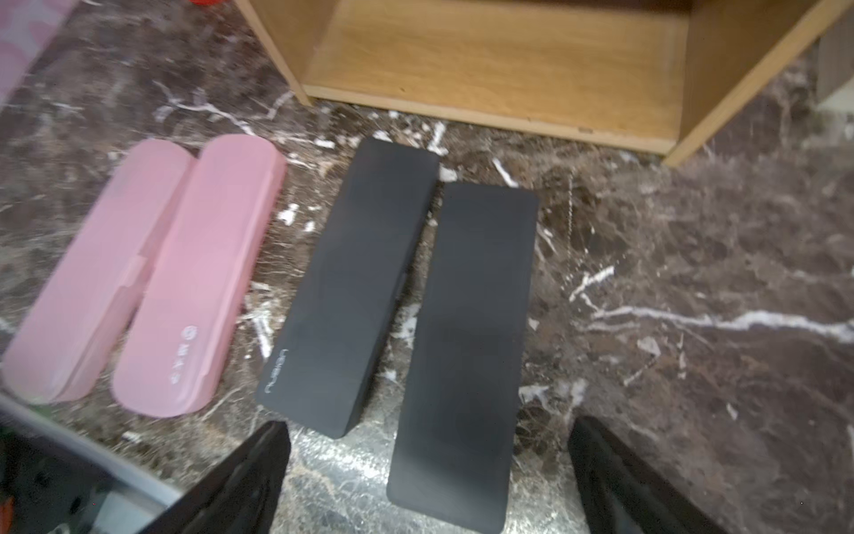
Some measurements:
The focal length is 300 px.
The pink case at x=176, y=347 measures 7.7 centimetres across.
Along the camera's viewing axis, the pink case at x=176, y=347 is 21.9 centimetres out.
